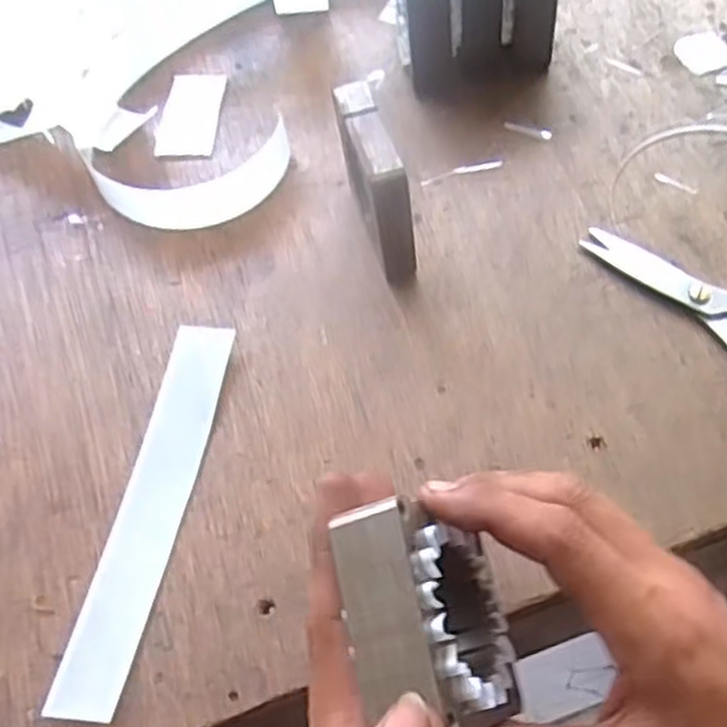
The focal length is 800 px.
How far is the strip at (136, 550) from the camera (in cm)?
38.1
